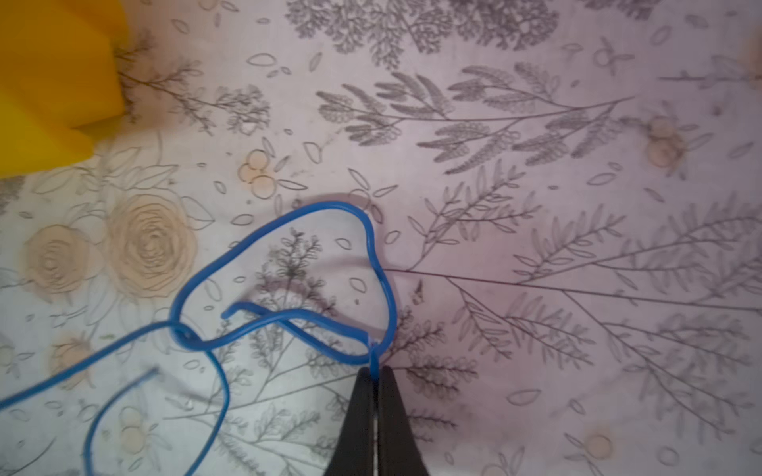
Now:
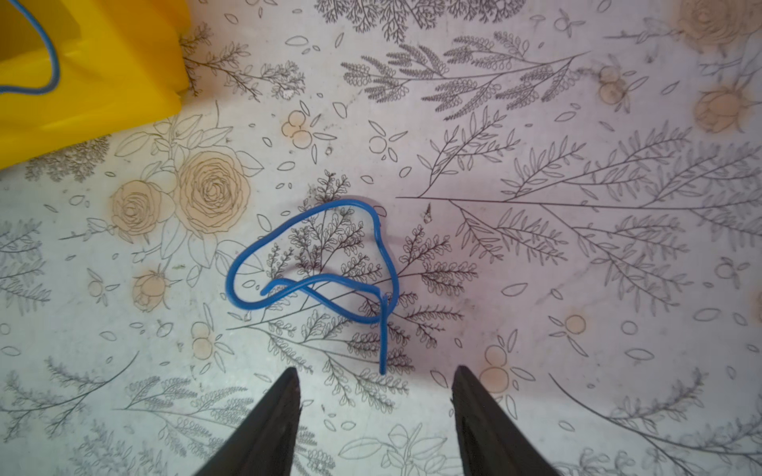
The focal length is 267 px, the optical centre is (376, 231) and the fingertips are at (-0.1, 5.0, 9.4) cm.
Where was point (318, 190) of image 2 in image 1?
[281, 253]
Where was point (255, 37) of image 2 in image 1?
[210, 52]
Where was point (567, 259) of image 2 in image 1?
[593, 363]
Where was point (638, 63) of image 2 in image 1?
[701, 115]
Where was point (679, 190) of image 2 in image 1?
[744, 285]
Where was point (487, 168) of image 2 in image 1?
[497, 239]
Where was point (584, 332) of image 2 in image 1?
[609, 457]
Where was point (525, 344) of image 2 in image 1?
[533, 466]
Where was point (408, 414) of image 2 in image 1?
out of view
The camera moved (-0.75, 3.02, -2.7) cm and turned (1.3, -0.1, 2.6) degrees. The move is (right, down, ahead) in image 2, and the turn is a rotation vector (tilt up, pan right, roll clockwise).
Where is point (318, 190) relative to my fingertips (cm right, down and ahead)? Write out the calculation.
Same point in image 1: (281, 253)
Lens distortion: small
Corrected for the turn = (281, 253) rotated by (-1.3, 0.1, -2.6) degrees = (283, 263)
Shift in y = 263 − 190 = 73 px
Pixels from centre = 263 − 231 = 32 px
Depth = (focal length × move down − pixels from centre × move ahead) / shift = (267 × 3.02 − 32 × (-2.7)) / 73 = (806.34 − (-86.4)) / 73 = 892.74 / 73 = 12.2 cm
Right of the camera = (x − centre x) × depth / focal length = (318 − 376) × 12.2 / 267 = -2.7 cm
Down from the camera = (y − centre y) × depth / focal length = (190 − 231) × 12.2 / 267 = -1.9 cm
From the fingertips = (right, down, depth) − fingertips = (-2.7, -1.9, 12.2) − (-0.1, 5.0, 9.4) = (-2.6, -6.9, 2.8) cm
Is that point where the fingertips would close? no
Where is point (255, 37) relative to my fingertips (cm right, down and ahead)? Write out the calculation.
Same point in image 1: (210, 52)
Lens distortion: small
Corrected for the turn = (210, 52) rotated by (-1.3, 0.1, -2.6) degrees = (205, 68)
Shift in x = 205 − 255 = -50 px
Pixels from centre = 205 − 376 = -171 px
Depth = (focal length × move right − pixels from centre × move ahead) / shift = (267 × (-0.75) − (-171) × (-2.7)) / (-50) = (-200.25 − 461.7) / (-50) = -661.95 / (-50) = 13.2 cm
Right of the camera ≈ -6.0 cm
Down from the camera ≈ -9.0 cm
From the fingertips = (right, down, depth) − fingertips = (-6.0, -9.0, 13.2) − (-0.1, 5.0, 9.4) = (-5.9, -14.0, 3.8) cm
Is that point where the fingertips would close? no
